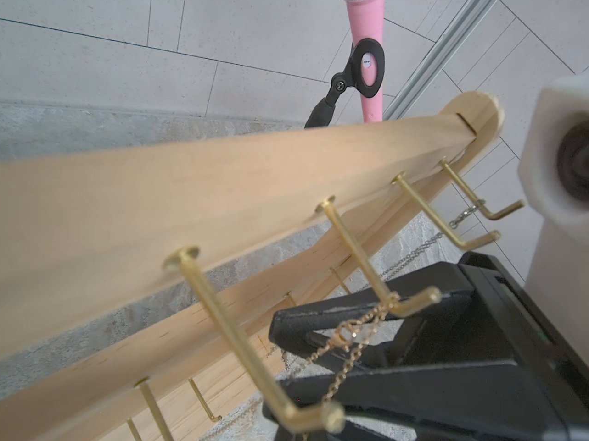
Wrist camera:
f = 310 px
In the camera's picture, would you move the gripper up or down to point at the gold hook at pixel [318, 416]?

up

